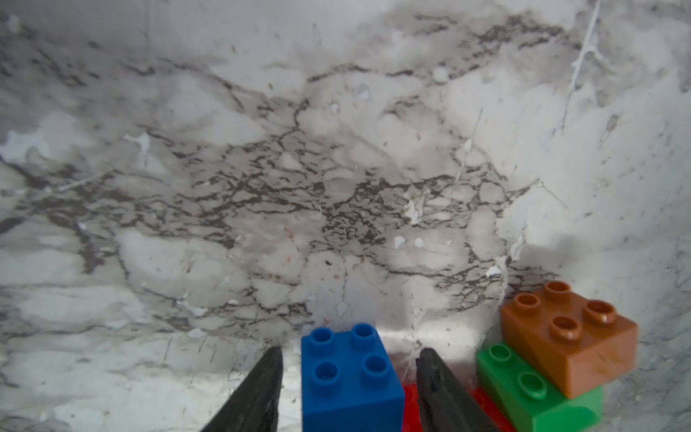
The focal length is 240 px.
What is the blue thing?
It is a toy building brick with round studs on top.
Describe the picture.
A gripper's dark fingers are on either side of a blue toy brick, with red, green and orange-brown bricks nearby on a grey and white marbled surface.
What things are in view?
Toy bricks, gripper fingers, a marbled surface
